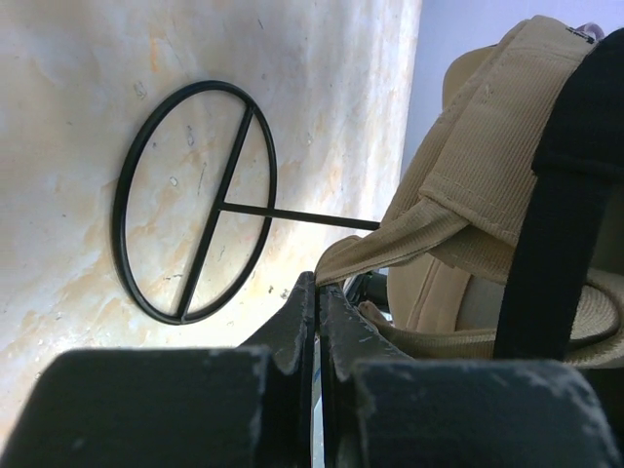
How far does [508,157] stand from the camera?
4.63 inches

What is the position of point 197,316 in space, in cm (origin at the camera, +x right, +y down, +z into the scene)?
(-7.5, 5.2, 24.0)

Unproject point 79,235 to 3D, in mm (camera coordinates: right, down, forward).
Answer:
(-97, 0, 154)

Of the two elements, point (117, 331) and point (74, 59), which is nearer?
point (74, 59)

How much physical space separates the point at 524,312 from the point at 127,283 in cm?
16.6

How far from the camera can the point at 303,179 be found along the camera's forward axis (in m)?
0.347

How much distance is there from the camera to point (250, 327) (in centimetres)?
31.3

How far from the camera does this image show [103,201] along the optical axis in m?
0.161

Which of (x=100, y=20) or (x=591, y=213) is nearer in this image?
(x=591, y=213)

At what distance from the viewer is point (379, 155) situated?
58.9cm

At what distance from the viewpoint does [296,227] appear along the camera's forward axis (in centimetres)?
35.6

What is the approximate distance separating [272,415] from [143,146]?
16.1cm

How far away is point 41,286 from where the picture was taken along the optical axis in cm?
14.4

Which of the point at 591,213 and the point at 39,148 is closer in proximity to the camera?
the point at 591,213

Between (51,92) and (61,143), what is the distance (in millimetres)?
18

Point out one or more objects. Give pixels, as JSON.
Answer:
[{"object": "wire ring", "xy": [195, 200]}]

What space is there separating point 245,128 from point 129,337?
13.9cm

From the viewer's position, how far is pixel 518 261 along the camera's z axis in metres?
0.098
